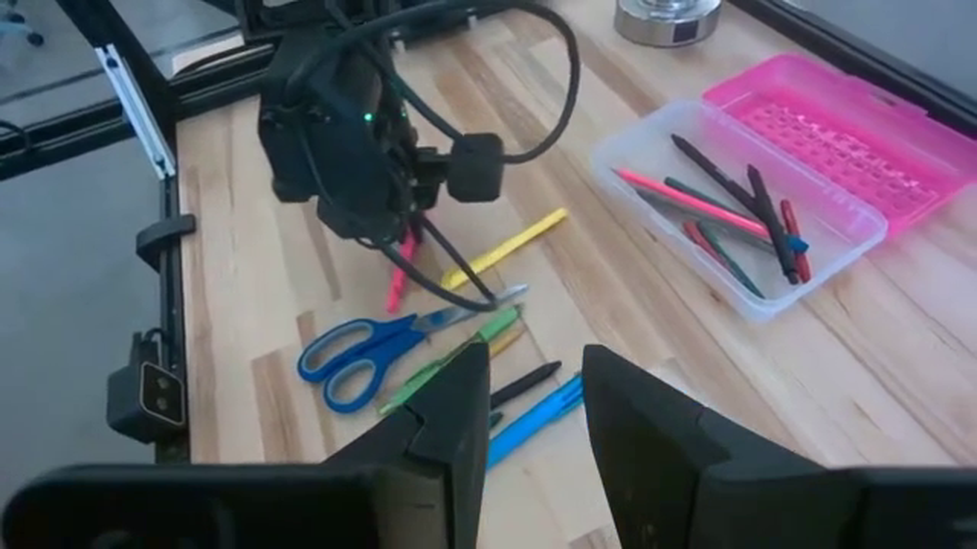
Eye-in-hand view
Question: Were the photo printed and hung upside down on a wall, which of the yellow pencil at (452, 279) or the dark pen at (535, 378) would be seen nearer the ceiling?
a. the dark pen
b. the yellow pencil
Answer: a.

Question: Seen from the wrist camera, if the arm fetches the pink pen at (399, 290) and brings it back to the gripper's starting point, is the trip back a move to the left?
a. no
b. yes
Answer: a.

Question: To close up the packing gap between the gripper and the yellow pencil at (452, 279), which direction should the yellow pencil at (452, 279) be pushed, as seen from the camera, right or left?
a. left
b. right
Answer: b.

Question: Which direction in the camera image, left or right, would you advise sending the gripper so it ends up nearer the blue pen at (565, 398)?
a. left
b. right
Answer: b.

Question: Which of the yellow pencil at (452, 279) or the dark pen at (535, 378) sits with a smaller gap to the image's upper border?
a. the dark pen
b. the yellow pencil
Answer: b.

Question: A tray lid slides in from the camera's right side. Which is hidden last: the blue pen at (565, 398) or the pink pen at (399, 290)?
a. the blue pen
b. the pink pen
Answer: b.

